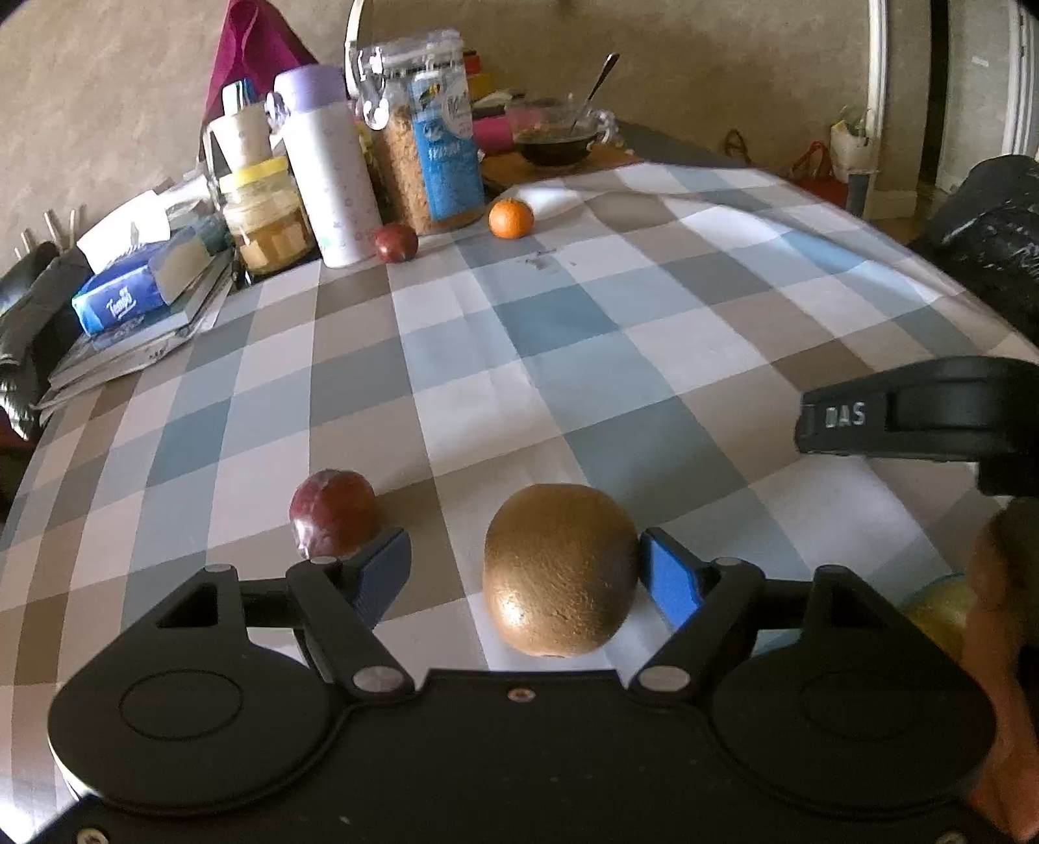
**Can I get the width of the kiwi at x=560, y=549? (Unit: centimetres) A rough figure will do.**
4

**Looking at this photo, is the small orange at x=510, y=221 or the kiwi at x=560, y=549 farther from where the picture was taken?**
small orange

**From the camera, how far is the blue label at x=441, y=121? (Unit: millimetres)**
351

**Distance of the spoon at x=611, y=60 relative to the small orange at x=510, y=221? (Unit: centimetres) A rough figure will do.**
20

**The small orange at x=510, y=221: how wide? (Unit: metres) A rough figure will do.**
0.04

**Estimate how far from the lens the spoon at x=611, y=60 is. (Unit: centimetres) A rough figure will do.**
36

